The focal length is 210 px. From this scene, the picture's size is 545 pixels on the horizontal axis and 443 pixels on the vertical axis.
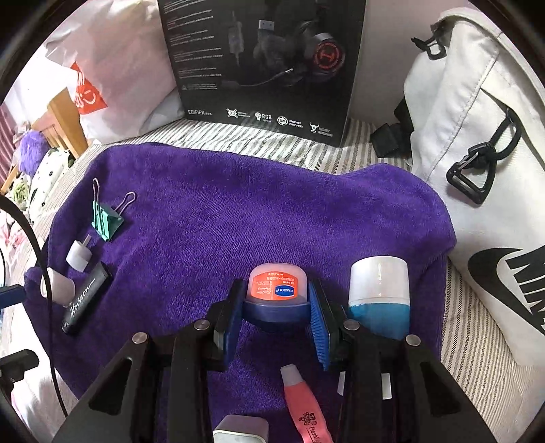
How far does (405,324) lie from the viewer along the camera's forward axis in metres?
0.08

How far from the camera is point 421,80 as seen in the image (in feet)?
0.38

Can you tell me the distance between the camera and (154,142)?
0.17 meters

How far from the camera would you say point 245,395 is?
9.3 cm

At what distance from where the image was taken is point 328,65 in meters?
0.13

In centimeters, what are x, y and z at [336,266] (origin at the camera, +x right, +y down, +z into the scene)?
(3.8, 2.3, 13.1)

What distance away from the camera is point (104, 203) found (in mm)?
165

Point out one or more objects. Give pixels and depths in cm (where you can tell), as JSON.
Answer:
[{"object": "white roll", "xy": [58, 285]}, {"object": "purple towel", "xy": [238, 211], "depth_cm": 15.4}, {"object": "teal binder clip", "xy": [106, 220], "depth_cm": 13.7}, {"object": "white Nike bag", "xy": [477, 170]}, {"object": "pink tube", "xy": [305, 406], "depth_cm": 8.1}, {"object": "small orange-lidded jar", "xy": [277, 283], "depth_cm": 10.9}]

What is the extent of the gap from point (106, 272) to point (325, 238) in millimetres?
169

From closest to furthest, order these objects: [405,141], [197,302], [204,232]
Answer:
[197,302], [204,232], [405,141]

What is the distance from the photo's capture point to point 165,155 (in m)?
0.15

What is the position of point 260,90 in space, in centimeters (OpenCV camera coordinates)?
(-1.7, -14.3, 17.7)

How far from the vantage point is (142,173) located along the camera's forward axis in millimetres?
165

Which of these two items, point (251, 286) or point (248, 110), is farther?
point (248, 110)

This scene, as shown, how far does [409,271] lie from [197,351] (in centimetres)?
12.4

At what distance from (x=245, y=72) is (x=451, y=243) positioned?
0.740ft

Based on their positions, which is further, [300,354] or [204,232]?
[204,232]

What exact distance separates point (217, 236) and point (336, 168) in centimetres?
12.5
